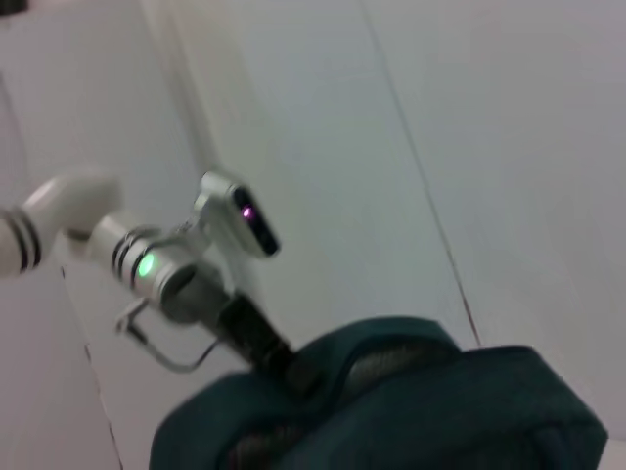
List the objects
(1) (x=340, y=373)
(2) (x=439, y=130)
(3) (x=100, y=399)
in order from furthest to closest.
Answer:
(3) (x=100, y=399) > (2) (x=439, y=130) > (1) (x=340, y=373)

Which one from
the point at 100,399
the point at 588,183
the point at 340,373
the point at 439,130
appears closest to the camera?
the point at 340,373

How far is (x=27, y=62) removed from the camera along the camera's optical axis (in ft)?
4.211

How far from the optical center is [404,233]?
0.749m

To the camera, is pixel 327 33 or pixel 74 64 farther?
pixel 74 64

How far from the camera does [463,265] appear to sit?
68.2 cm

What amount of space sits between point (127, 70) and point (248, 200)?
914mm

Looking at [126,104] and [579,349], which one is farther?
[126,104]

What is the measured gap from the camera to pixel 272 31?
875 mm

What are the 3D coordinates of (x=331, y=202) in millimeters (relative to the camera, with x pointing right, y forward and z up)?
(17, 875, 51)

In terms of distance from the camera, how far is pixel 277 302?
116.0 centimetres

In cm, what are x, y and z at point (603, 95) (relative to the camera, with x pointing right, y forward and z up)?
(23.1, 48.6, 11.5)

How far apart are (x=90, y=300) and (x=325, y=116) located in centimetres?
75.0

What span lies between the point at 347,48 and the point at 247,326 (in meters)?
0.445

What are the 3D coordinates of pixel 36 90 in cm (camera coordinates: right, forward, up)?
(-60.6, 128.1, 31.3)

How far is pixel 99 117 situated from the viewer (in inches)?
50.61

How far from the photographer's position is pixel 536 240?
58.7 centimetres

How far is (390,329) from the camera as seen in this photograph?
14.92 inches

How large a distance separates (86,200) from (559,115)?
434 millimetres

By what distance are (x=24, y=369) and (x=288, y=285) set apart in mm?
631

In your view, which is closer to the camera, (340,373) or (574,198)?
(340,373)

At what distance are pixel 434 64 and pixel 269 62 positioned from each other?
358mm

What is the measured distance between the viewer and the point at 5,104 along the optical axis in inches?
50.24
